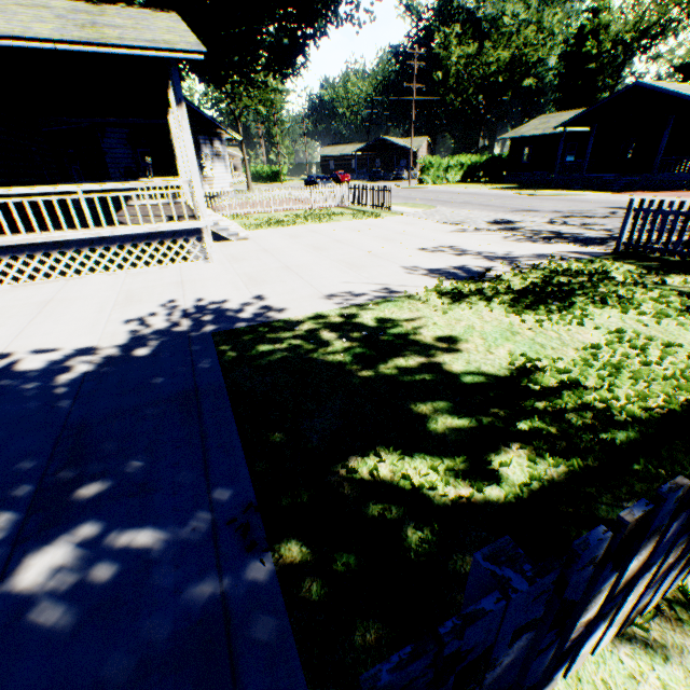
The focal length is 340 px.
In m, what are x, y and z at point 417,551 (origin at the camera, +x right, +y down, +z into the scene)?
(0.46, 1.30, 2.17)

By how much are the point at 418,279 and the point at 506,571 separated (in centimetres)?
698

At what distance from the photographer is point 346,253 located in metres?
9.92

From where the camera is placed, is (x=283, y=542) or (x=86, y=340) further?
(x=86, y=340)

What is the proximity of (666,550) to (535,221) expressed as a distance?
14.6 metres

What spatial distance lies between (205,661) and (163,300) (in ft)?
20.8

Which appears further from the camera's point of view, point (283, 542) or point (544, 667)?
point (283, 542)

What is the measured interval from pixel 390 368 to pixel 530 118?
10116 cm

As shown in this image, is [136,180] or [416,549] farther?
[136,180]

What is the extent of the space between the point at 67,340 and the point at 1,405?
1.74 meters

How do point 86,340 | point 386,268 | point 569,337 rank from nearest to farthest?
point 569,337 → point 86,340 → point 386,268

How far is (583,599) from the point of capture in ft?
3.82

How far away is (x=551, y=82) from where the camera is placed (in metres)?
62.2

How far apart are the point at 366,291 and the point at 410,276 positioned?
55.1 inches

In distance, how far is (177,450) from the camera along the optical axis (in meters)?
3.11

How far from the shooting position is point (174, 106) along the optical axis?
32.0ft

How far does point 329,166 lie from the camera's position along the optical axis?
70.7 m

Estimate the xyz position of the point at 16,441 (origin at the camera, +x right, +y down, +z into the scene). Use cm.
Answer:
(-313, 92, 329)

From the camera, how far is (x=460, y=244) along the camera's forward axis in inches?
416

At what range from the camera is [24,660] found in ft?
5.86

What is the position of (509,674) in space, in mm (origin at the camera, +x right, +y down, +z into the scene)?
(524, 1051, 1101)

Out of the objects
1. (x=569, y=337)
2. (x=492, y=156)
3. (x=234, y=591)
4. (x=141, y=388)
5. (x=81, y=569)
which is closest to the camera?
(x=234, y=591)

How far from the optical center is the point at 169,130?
52.1 ft
